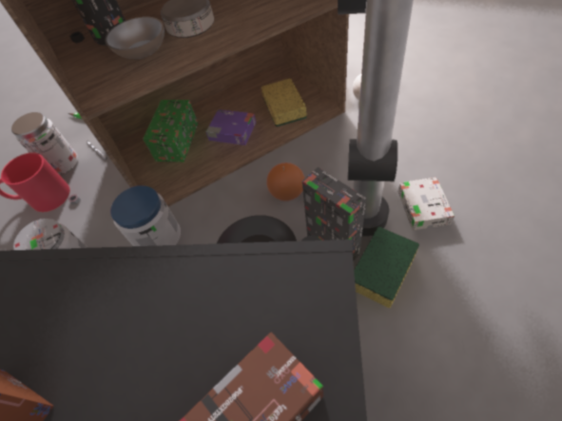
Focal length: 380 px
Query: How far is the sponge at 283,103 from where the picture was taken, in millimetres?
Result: 852 mm
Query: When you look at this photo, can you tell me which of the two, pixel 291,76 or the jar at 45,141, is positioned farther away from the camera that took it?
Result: pixel 291,76
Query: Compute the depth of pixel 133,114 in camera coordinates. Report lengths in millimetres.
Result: 868 mm
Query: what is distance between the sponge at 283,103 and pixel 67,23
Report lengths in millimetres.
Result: 435 mm
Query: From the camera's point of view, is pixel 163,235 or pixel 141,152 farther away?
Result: pixel 141,152
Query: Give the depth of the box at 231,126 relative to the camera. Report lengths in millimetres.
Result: 834 mm
